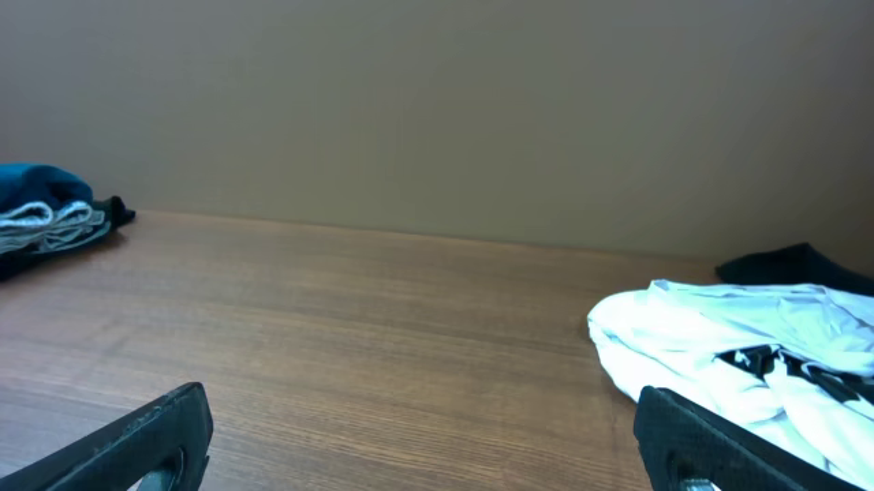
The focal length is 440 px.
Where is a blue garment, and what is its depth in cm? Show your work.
Location: (34, 183)
Opposite edges: (46, 165), (46, 203)
Apparent span = 203 - 165 = 38 px
Physical span ≈ 4.9 cm
Distance = focal length * physical span / apparent span = 440 * 4.9 / 38 = 56.7 cm
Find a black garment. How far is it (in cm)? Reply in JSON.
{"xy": [794, 265], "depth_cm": 52.7}
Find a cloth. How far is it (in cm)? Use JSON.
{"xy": [669, 329], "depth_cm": 42.3}
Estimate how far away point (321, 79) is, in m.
0.585
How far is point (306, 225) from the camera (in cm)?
67.9
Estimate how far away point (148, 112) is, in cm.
66.4
